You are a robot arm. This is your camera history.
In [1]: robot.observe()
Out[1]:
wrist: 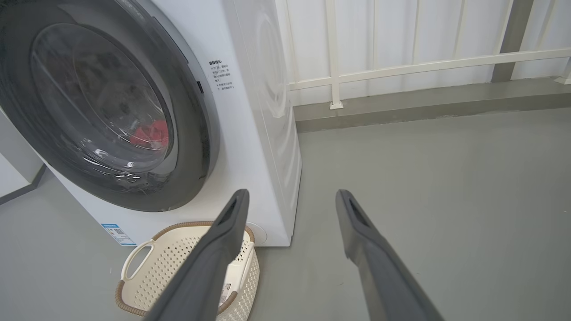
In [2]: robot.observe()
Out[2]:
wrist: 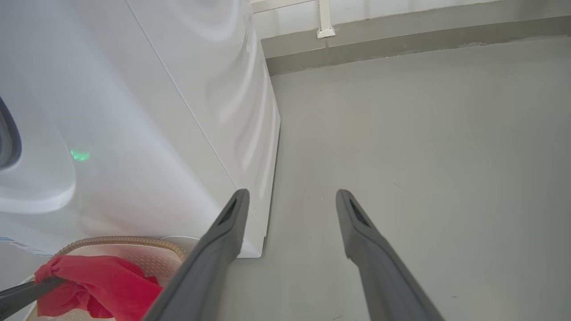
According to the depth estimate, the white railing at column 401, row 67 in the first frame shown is 1.188 m from the camera.
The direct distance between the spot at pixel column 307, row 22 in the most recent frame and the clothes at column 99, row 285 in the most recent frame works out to 1.208 m.
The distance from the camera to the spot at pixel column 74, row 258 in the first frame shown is 0.812 m.
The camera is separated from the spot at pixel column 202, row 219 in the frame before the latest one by 0.608 m.
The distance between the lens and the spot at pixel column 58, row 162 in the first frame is 0.503 m.
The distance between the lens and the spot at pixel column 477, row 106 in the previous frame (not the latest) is 1.083 m.
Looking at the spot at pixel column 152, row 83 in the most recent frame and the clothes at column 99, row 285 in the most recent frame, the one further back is the clothes at column 99, row 285 in the most recent frame.
